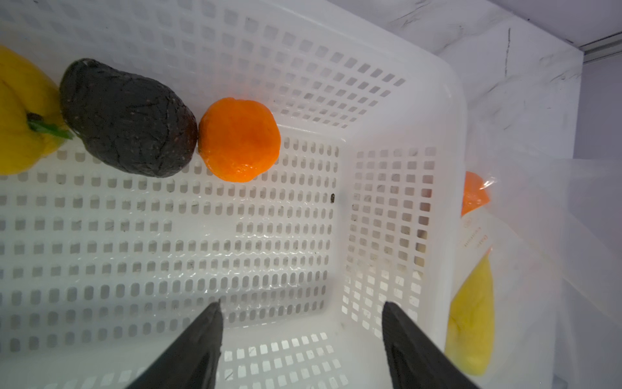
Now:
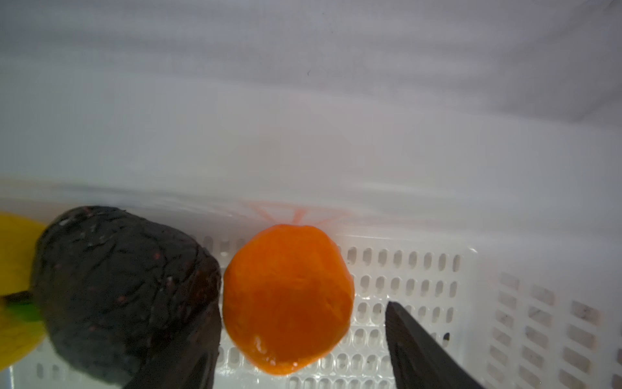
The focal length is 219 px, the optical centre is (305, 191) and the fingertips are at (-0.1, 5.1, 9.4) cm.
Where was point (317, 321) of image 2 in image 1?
[262, 141]
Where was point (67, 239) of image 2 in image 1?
[93, 70]
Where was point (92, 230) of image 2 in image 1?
[109, 69]
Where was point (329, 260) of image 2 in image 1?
[265, 114]
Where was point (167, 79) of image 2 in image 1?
out of view
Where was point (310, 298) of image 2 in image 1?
[258, 126]
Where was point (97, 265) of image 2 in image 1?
[125, 84]
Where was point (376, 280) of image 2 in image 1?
[292, 158]
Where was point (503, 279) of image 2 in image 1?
[359, 154]
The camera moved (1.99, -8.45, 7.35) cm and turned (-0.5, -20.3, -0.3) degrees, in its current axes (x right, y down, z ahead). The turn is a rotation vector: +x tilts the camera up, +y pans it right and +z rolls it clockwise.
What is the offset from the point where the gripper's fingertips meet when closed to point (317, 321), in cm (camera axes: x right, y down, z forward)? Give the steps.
Same point in image 1: (262, 141)
Lens distortion: small
Without the rotation = (262, 141) rotated by (0.5, 20.3, 0.3) degrees = (341, 139)
Disparity in y = 139 - 321 = -182 px
Pixels from centre = 139 - 191 = -52 px
Depth = (focal length × move down - pixels from centre × move ahead) / disparity = (219 × (-8.45) - (-52) × 7.35) / (-182) = (-1850.55 - (-382.2)) / (-182) = -1468.35 / (-182) = 8.1 cm
Right of the camera ≈ 0.4 cm
Down from the camera ≈ 4.5 cm
From the fingertips = (right, down, depth) - fingertips = (0.4, 4.5, 8.1) - (-0.1, 5.1, 9.4) = (0.5, -0.6, -1.3) cm
Would closing now pinch that exact spot? maybe
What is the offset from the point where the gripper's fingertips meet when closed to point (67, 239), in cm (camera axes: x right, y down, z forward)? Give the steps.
Same point in image 1: (93, 70)
Lens distortion: small, but non-square pixels can throw off triangulation
Depth ≈ 8.2 cm
Right of the camera = (x - centre x) × depth / focal length = (67 - 305) × 8.2 / 219 = -8.9 cm
Down from the camera = (y - centre y) × depth / focal length = (239 - 191) × 8.2 / 219 = 1.8 cm
From the fingertips = (right, down, depth) - fingertips = (-8.9, 1.8, 8.2) - (-0.1, 5.1, 9.4) = (-8.8, -3.3, -1.2) cm
Would closing now pinch that exact spot? no
